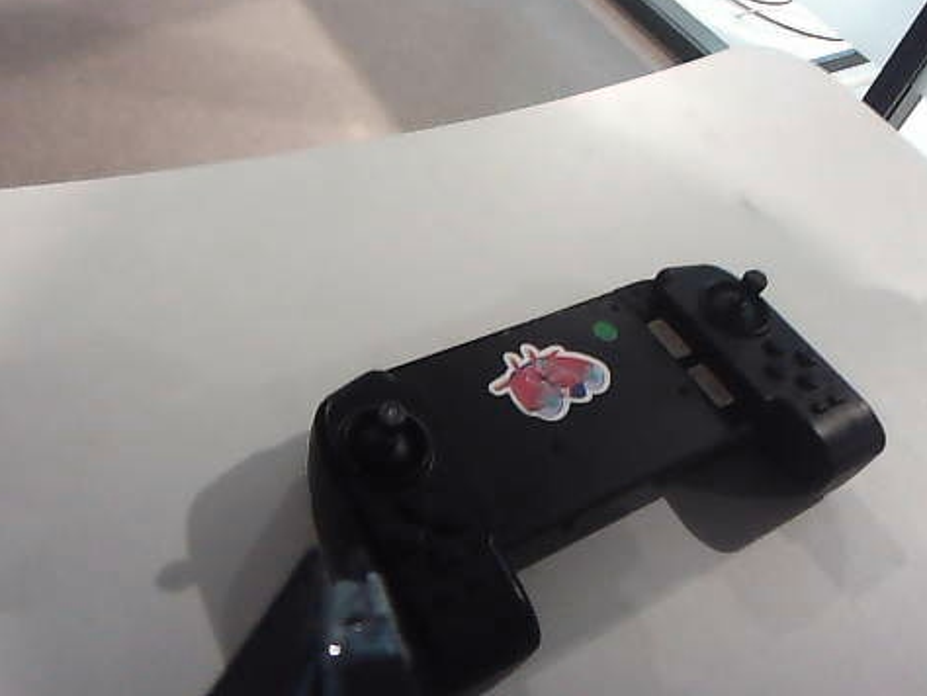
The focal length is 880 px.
> Camera view: the cartoon sticker left or right of the gripper?
right
> How far is the remote control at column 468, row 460 from where the fingertips are? No need to be exact. Say it as you would aloud.
two hundred twenty-five millimetres
> If I'm looking through this camera, how far away is the cartoon sticker? No need to be exact. Say it as you would aloud.
three hundred fifty-two millimetres
